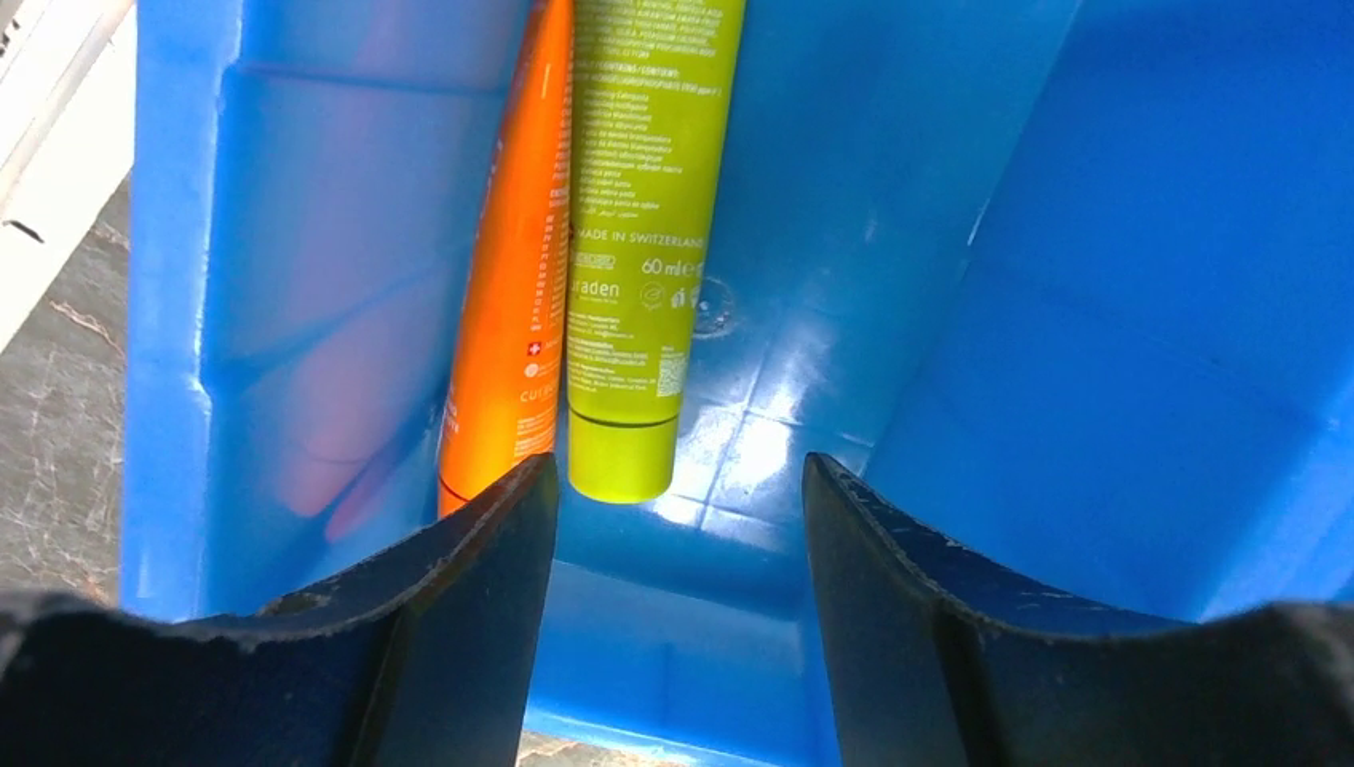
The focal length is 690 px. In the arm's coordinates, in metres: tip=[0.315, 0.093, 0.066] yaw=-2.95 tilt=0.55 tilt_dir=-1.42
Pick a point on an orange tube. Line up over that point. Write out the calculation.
Orange tube: at (510, 344)
Going straight down, the gripper lands at: (676, 424)
Gap right in the image ≈ -0.038 m
Gap up in the image ≈ 0.023 m
Image right, in the arm's axes = (cos(yaw), sin(yaw)) = (cos(-2.95), sin(-2.95)) = (-0.982, -0.190)
Image up, in the arm's axes = (-sin(yaw), cos(yaw)) = (0.190, -0.982)
Move = gap right × image right + gap up × image up = -0.038 × (-0.982, -0.190) + 0.023 × (0.190, -0.982) = (0.042, -0.015) m
New position = tip + move = (0.315, 0.093) + (0.042, -0.015) = (0.357, 0.078) m
Distance to move = √(0.042² + (-0.015)²) = 0.045 m
Lined up before moving (within 0.02 m)? 0.045 ≥ 0.02, so no
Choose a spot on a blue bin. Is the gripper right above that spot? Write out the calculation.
Blue bin: at (1051, 342)
Going straight down, the gripper lands at: (676, 424)
Gap right in the image ≈ 0.078 m
Gap up in the image ≈ 0.028 m
Image right, in the arm's axes = (cos(yaw), sin(yaw)) = (cos(-2.95), sin(-2.95)) = (-0.982, -0.190)
Image up, in the arm's axes = (-sin(yaw), cos(yaw)) = (0.190, -0.982)
Move = gap right × image right + gap up × image up = 0.078 × (-0.982, -0.190) + 0.028 × (0.190, -0.982) = (-0.071, -0.042) m
New position = tip + move = (0.315, 0.093) + (-0.071, -0.042) = (0.244, 0.051) m
Distance to move = √((-0.071)² + (-0.042)²) = 0.082 m
Lined up (within 0.02 m)? 0.082 ≥ 0.02, so no
